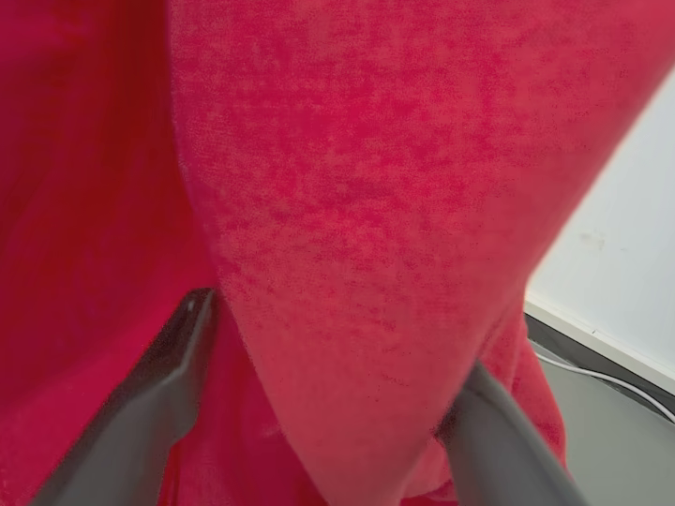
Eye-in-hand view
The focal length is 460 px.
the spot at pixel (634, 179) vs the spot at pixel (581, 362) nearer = spot at pixel (634, 179)
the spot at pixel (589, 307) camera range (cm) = 64.4
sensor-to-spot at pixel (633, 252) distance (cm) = 57.4
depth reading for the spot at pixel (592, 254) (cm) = 61.6
